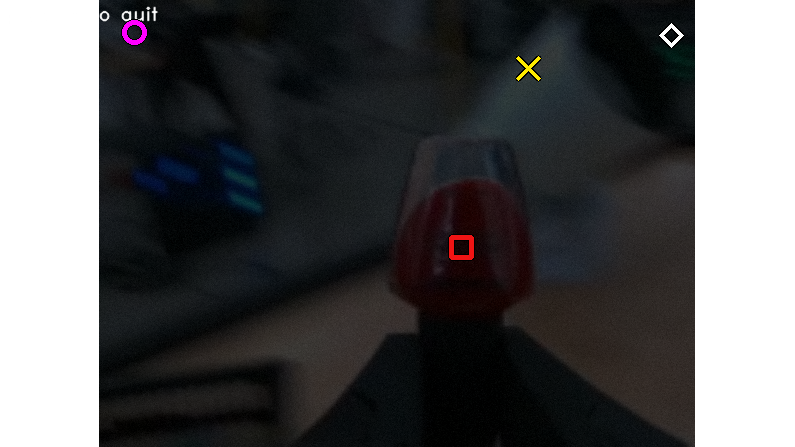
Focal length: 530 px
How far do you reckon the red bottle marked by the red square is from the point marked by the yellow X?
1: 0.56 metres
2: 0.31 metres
2
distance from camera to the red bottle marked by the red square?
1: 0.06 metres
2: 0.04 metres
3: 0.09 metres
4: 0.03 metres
3
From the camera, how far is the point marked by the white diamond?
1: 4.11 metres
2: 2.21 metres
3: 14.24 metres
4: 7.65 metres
1
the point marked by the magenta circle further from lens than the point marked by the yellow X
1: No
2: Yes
2
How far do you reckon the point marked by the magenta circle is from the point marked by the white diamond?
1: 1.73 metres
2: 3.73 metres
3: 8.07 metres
2
